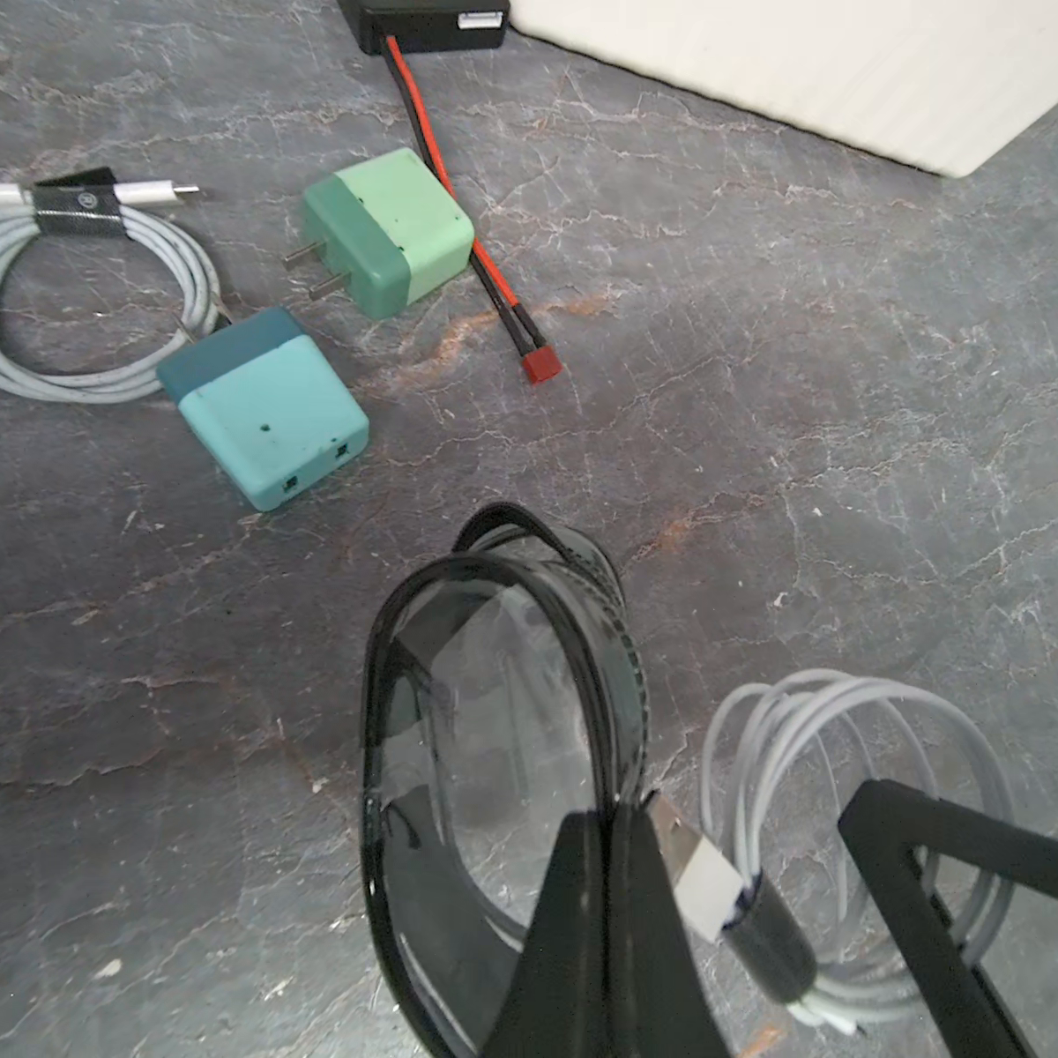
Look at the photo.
Question: Which has less clearance from the photo's top edge, the blue-teal adapter located at column 266, row 412 or the green plug adapter located at column 385, row 231?
(A) the blue-teal adapter
(B) the green plug adapter
Answer: (B)

Question: If this photo were turned upside down, which would then appear lower in it: the blue-teal adapter located at column 266, row 412 or the green plug adapter located at column 385, row 231?
(A) the green plug adapter
(B) the blue-teal adapter
Answer: (A)

